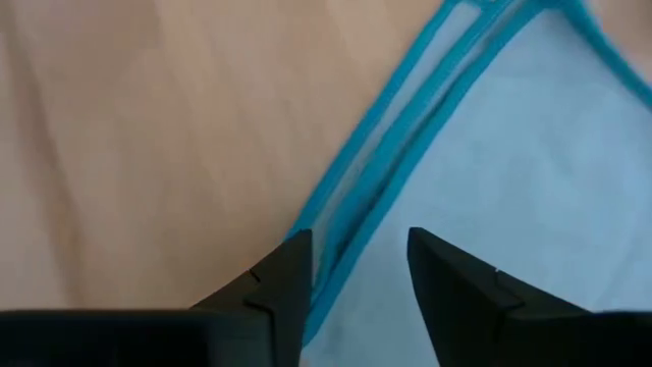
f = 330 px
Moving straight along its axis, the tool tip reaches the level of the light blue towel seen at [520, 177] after 4.6 cm.
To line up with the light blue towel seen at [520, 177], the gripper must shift right.
